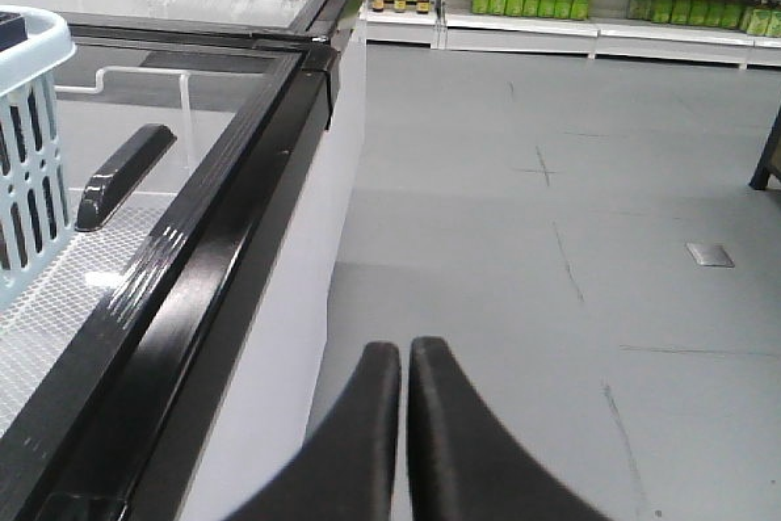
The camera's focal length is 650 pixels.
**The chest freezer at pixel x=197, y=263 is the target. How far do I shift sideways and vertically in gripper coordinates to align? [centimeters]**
13.6 centimeters left, then 11.7 centimeters down

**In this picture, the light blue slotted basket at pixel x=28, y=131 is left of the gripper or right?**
left

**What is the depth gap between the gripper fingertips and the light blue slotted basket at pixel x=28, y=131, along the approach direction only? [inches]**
~11.4 inches

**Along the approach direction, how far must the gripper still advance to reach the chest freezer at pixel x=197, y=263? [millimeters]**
~302 millimeters

